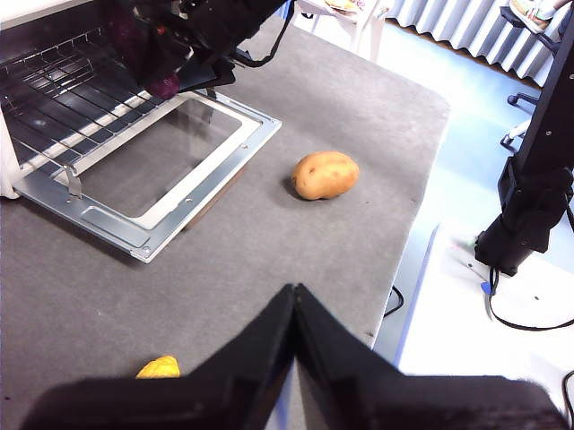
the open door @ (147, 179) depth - 50.6 centimetres.
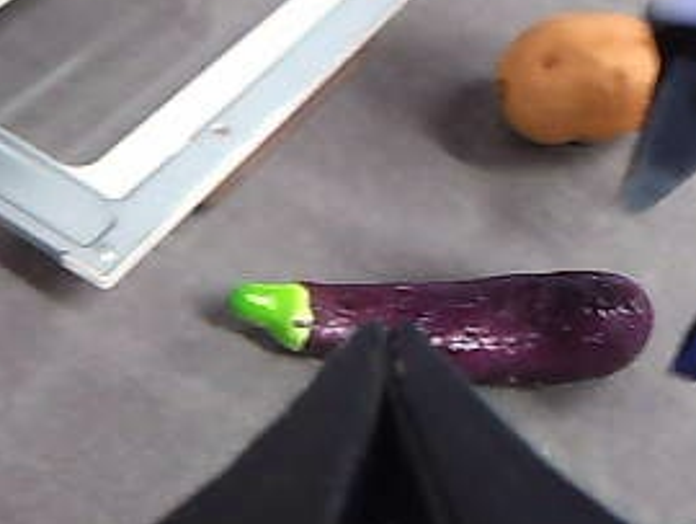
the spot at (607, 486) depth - 46.0 centimetres.
